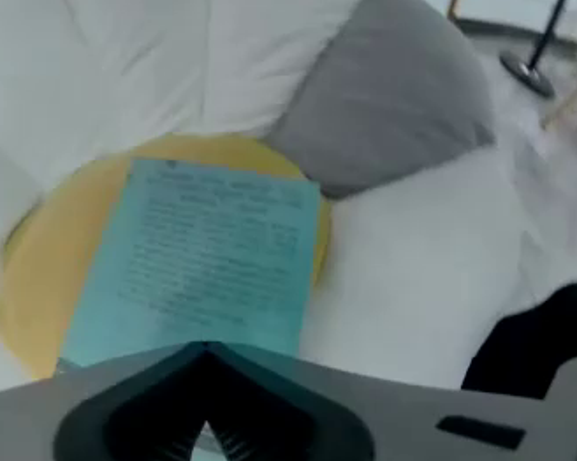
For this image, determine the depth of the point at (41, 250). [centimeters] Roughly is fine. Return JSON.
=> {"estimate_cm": 21}
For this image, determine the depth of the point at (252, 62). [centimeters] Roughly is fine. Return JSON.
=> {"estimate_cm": 34}
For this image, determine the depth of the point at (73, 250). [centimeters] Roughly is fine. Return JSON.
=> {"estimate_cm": 22}
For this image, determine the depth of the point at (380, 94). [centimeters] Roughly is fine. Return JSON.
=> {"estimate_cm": 32}
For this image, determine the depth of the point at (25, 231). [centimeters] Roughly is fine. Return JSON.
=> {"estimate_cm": 23}
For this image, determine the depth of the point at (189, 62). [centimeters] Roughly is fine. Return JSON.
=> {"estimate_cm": 32}
